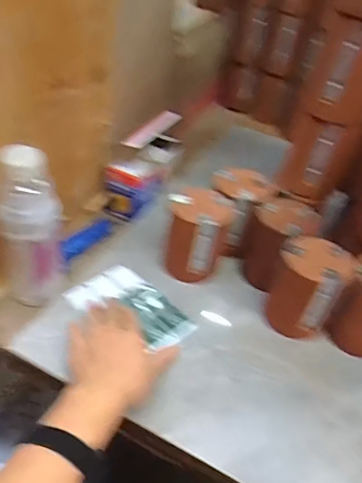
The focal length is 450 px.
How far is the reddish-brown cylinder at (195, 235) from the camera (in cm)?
60.4
